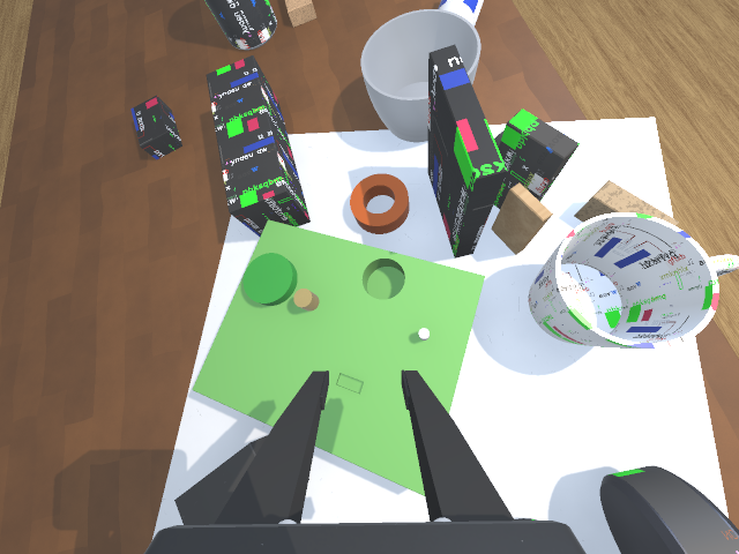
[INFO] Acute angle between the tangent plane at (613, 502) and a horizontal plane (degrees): 90
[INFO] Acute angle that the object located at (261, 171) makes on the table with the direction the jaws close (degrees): 73
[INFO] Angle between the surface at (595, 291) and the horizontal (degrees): 0
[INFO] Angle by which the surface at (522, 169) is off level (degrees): 90
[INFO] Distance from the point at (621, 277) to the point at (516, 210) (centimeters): 10
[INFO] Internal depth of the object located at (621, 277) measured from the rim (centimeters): 7
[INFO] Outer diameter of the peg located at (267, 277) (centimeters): 5
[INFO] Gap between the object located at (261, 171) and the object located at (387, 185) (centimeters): 5
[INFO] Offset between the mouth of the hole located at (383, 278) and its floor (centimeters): 2
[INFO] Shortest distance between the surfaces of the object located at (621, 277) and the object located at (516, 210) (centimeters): 2
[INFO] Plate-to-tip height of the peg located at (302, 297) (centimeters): 2
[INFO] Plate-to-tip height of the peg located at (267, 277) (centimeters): 1
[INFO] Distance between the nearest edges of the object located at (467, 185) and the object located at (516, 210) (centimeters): 2
